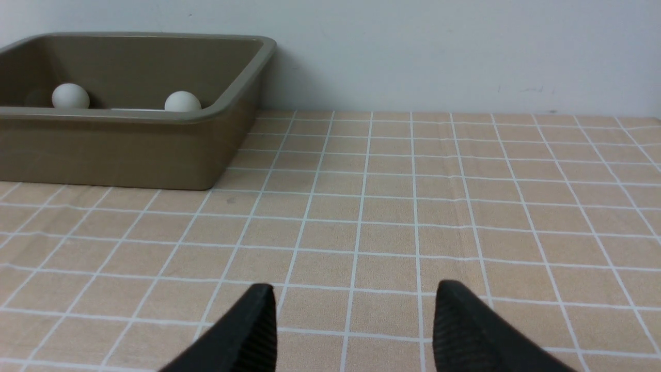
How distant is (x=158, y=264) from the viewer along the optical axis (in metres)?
0.362

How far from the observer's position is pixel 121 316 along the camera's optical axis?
0.319 metres

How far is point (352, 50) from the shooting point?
56.0cm

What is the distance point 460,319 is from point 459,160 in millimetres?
409

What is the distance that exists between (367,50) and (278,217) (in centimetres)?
25.6

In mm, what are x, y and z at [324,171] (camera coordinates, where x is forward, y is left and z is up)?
(476, 17, 24)

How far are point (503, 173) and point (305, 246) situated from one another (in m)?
0.220

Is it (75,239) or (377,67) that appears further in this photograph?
(377,67)

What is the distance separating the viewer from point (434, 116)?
58.3cm

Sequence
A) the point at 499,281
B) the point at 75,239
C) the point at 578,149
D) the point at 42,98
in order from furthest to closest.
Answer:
the point at 42,98
the point at 578,149
the point at 75,239
the point at 499,281

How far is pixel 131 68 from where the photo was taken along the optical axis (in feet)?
1.858

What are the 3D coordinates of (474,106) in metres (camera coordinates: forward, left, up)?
(0.585, -0.167, 0.110)

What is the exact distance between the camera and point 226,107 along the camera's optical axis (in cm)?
38.7

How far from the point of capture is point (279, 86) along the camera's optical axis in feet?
1.950

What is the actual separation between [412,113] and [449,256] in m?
0.271

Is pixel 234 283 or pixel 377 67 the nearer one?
pixel 234 283

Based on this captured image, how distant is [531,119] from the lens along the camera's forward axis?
1.869 feet

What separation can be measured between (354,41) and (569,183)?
284mm

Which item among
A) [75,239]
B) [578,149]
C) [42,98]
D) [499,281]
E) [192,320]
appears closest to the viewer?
[192,320]

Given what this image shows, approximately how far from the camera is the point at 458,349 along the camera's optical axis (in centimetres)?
9.9

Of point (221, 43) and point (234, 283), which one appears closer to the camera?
point (234, 283)

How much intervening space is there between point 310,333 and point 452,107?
38.2 cm

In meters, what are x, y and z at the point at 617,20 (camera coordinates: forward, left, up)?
(0.513, -0.303, 0.190)
